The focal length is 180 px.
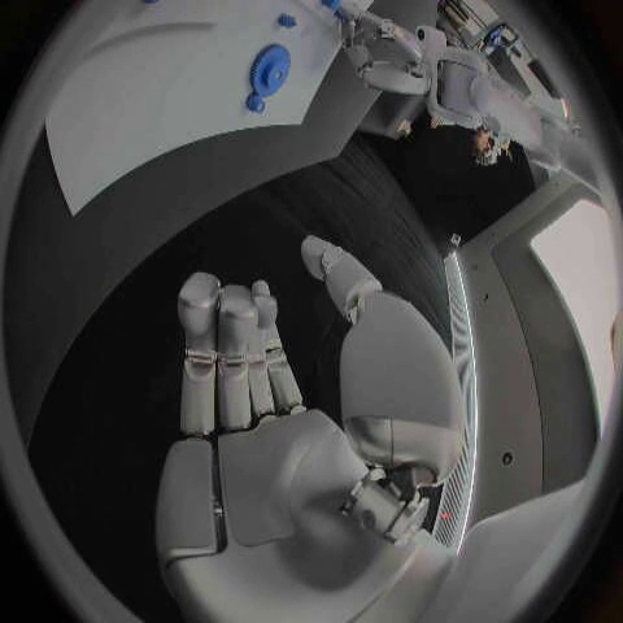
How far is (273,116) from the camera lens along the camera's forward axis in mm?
221

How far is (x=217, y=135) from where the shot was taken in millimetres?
174

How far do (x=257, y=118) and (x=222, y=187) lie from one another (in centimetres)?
11.9

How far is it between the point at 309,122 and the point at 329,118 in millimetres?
93

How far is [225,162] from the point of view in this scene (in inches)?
9.05

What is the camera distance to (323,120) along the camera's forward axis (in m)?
0.36

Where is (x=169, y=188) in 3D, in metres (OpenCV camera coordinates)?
(-0.183, -0.131, 0.169)

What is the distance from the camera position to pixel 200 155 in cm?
17.7

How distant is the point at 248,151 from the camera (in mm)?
254

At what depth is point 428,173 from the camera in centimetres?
234.5

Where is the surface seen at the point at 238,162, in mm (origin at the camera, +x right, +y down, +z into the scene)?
(-122, -212, 257)

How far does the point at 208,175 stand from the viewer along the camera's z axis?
220 millimetres

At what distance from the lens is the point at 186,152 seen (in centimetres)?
15.4

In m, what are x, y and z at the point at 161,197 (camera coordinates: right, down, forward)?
(-0.193, -0.121, 0.167)

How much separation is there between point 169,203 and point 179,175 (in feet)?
0.12
